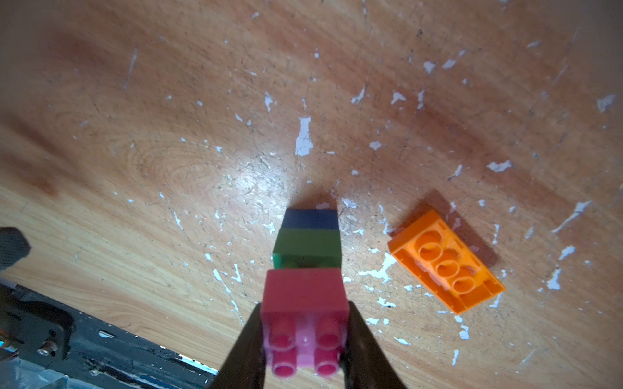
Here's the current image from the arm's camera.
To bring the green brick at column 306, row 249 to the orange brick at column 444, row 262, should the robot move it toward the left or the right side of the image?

right

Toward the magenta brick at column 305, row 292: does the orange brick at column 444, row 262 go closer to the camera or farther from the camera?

closer

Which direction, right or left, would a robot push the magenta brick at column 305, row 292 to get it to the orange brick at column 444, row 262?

right

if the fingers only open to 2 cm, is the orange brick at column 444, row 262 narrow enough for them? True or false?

False

